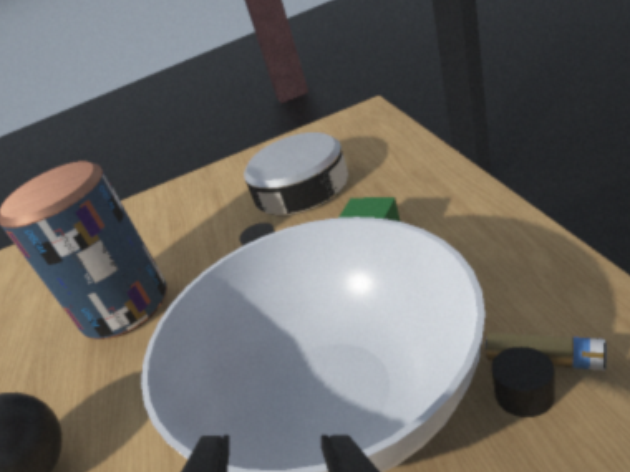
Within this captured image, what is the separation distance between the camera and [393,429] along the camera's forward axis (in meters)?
0.250

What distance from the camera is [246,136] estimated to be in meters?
2.721

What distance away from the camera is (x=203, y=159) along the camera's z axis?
8.666 ft

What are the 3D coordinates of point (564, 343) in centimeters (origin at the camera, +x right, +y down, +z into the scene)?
(11.4, 5.0, 25.6)

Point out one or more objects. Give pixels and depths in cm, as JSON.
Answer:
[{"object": "bowl", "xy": [317, 350], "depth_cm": 30.7}, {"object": "battery", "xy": [552, 348], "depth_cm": 25.7}, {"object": "can", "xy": [85, 249], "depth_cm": 33.1}, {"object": "cap", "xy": [523, 381], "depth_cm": 23.9}, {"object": "ball", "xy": [4, 446], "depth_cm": 25.0}]

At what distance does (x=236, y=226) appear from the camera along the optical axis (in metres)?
0.455

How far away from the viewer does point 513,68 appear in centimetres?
245.6

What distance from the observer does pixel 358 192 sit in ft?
1.453

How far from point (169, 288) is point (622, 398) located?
0.973 feet

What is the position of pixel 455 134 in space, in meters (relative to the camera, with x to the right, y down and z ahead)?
(0.443, -0.323, 1.797)

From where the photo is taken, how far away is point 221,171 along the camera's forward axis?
1.816 ft

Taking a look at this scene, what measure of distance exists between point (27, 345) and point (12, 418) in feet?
0.502

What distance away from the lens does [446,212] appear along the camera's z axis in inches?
15.29
